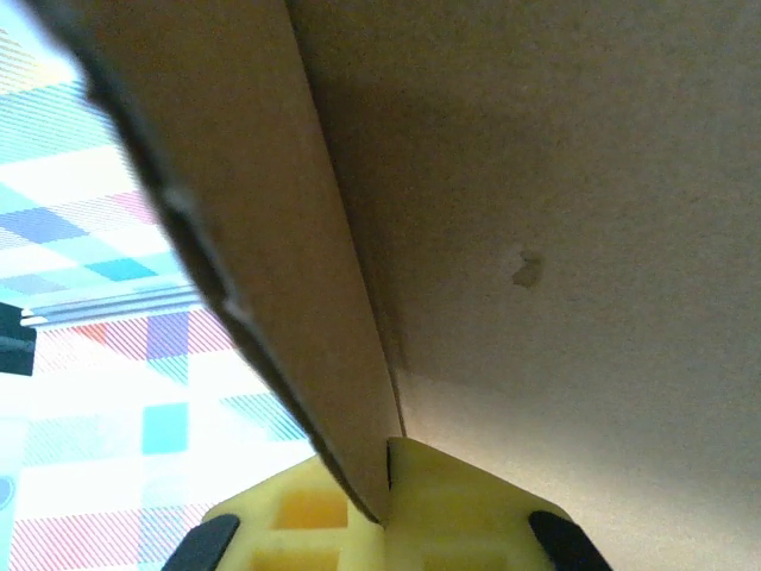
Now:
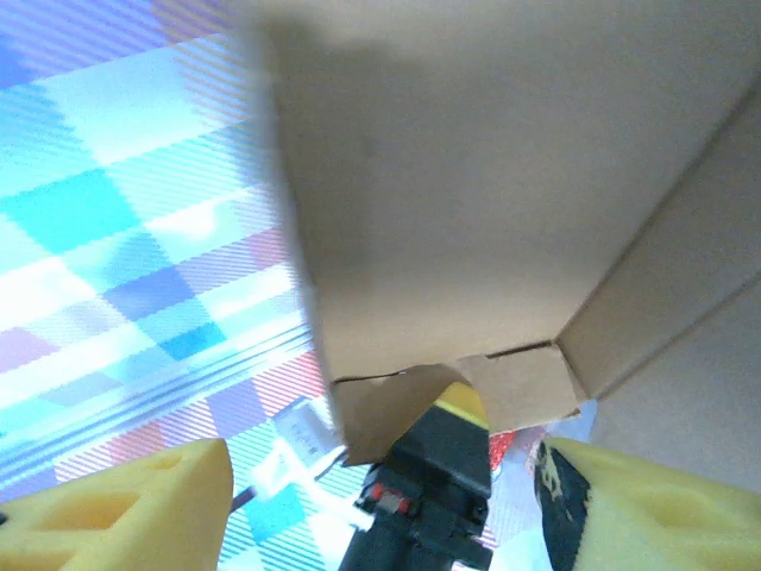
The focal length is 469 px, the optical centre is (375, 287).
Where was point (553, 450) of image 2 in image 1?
on the gripper
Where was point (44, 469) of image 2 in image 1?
[181, 311]
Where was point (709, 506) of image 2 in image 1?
on the gripper
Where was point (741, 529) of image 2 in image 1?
on the gripper
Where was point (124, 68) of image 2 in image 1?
out of view
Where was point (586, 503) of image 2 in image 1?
on the gripper
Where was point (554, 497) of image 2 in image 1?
on the gripper
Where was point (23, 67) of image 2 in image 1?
out of view
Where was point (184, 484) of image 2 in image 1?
on the gripper
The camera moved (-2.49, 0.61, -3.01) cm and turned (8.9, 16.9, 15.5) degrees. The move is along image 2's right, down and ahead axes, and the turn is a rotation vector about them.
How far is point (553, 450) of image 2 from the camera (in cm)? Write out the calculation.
Same point in image 1: it moves with the camera, so can't triangulate
Depth by eye ≈ 8.5 cm
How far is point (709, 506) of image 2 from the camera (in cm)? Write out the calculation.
Same point in image 1: it moves with the camera, so can't triangulate
Depth by eye ≈ 6.7 cm
